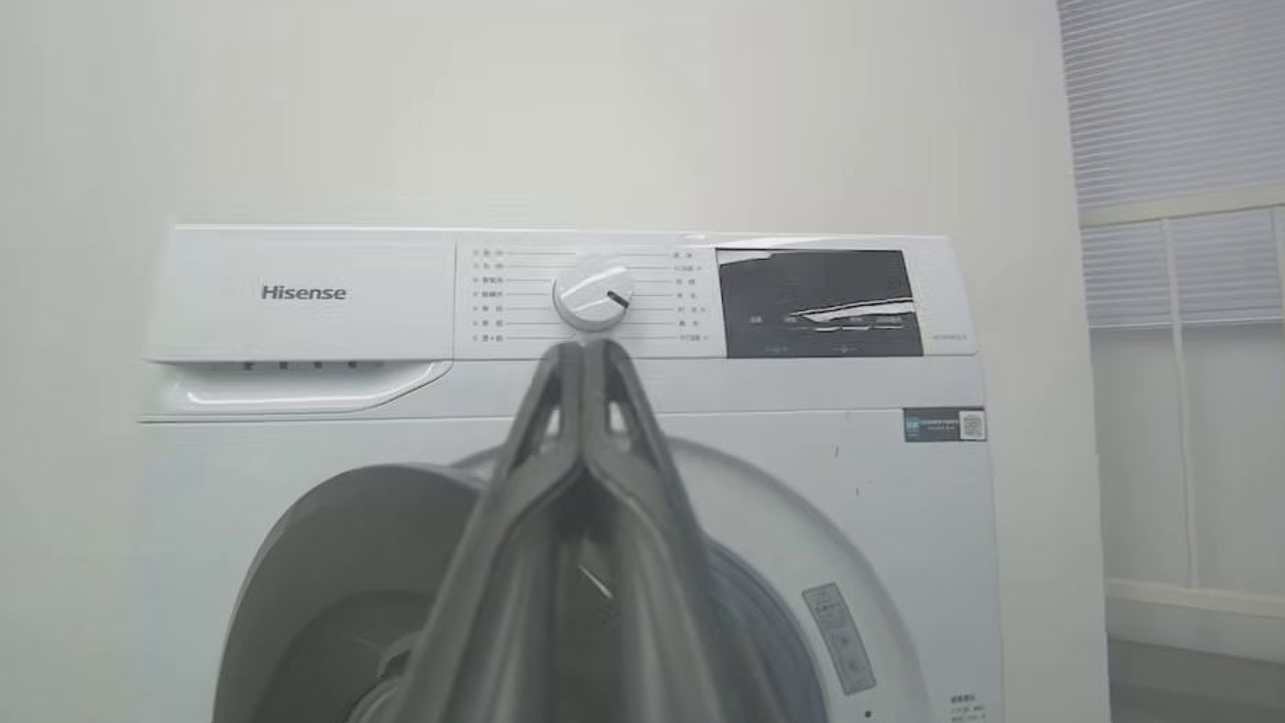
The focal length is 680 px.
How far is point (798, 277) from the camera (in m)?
0.52
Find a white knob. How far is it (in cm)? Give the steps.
Location: (593, 292)
Opposite edges: (555, 294), (632, 294)
Size in the image = 632 − 555 = 77 px
True size ≈ 5.4 cm
Depth = focal length × true size ÷ size in the image = 680 × 5.4 ÷ 77 = 47.7 cm
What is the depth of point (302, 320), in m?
0.47
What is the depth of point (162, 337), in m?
0.45
